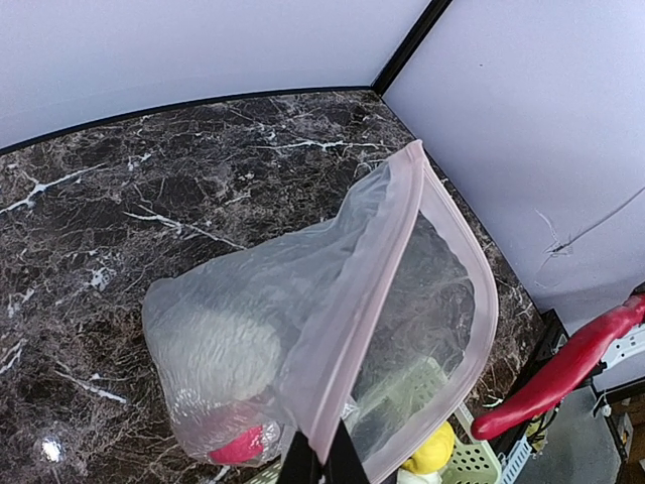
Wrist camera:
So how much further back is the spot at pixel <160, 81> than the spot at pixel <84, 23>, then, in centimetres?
16.5 centimeters
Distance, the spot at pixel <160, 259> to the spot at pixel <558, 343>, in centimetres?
81.7 centimeters
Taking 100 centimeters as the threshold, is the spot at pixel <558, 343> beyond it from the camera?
Nope
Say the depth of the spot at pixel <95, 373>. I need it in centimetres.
29.4 centimeters
